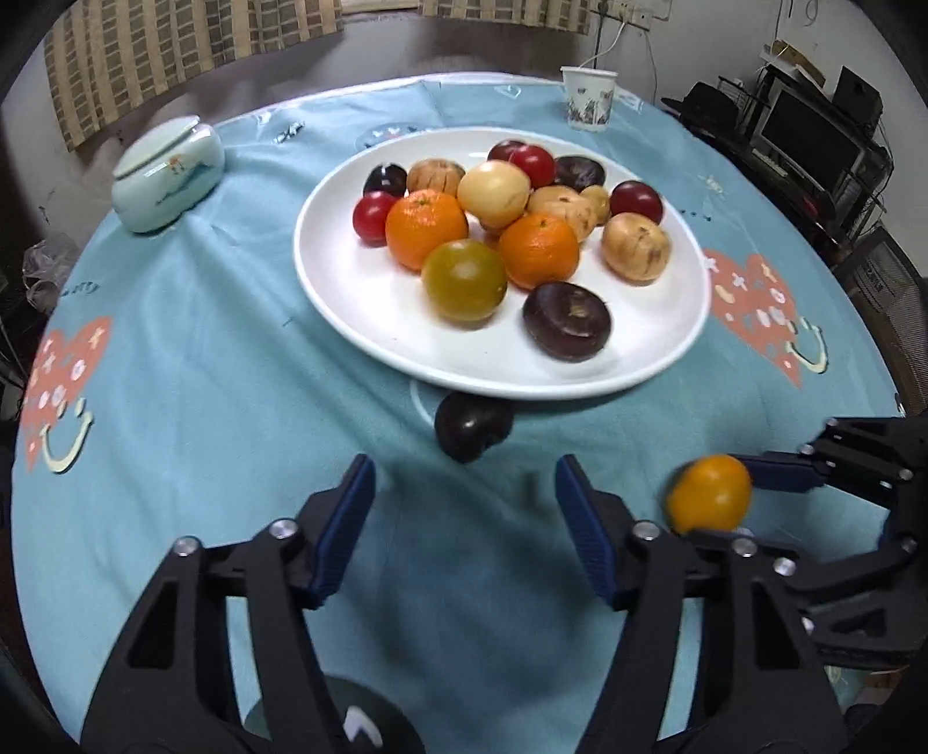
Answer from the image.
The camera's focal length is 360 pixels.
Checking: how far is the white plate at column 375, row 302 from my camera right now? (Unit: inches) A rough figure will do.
7 in.
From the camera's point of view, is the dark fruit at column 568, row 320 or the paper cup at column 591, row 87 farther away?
The paper cup.
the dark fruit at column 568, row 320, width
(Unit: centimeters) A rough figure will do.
4 cm.
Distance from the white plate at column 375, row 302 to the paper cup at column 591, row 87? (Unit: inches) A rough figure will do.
15 in.
